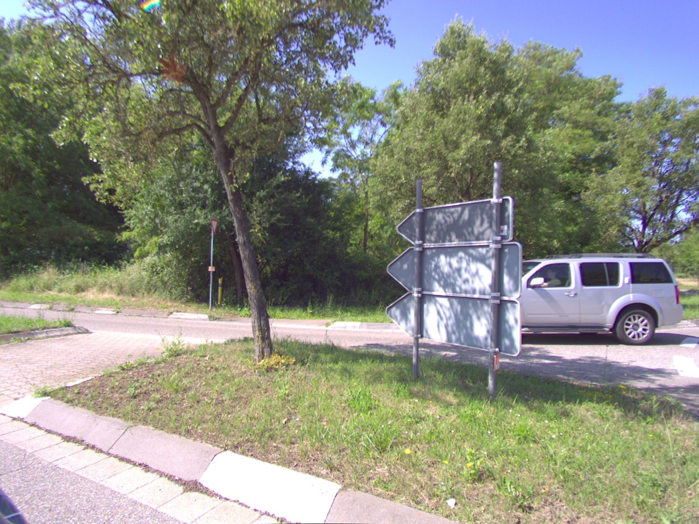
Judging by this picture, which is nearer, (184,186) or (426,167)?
(426,167)

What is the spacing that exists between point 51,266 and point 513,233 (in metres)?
22.4

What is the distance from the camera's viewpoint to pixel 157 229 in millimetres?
14834

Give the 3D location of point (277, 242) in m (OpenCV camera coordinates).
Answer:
(-2.50, -0.65, 14.94)

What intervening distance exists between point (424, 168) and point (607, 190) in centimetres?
653

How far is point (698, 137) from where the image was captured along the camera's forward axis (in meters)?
15.2

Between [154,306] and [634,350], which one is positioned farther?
[154,306]

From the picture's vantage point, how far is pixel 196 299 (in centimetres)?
1681

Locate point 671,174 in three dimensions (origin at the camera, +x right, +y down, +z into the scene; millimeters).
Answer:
(10561, -2800, 15048)

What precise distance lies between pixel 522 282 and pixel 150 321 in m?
11.0

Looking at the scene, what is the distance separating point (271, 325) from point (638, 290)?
8463mm

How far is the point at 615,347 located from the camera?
870 centimetres

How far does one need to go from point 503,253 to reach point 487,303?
516 mm

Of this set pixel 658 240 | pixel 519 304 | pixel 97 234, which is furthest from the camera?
pixel 97 234

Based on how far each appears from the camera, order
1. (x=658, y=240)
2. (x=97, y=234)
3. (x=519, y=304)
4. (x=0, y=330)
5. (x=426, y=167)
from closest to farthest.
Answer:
1. (x=519, y=304)
2. (x=0, y=330)
3. (x=426, y=167)
4. (x=658, y=240)
5. (x=97, y=234)

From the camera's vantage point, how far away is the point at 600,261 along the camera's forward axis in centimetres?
911

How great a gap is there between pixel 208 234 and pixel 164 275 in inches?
167

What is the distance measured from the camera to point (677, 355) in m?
7.91

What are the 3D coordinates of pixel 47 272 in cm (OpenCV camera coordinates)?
(-1497, 51, 2073)

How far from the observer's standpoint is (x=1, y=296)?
17408 mm

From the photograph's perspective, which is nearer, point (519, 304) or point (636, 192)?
point (519, 304)

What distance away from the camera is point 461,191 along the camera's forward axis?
12901mm

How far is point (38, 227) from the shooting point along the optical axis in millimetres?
25061
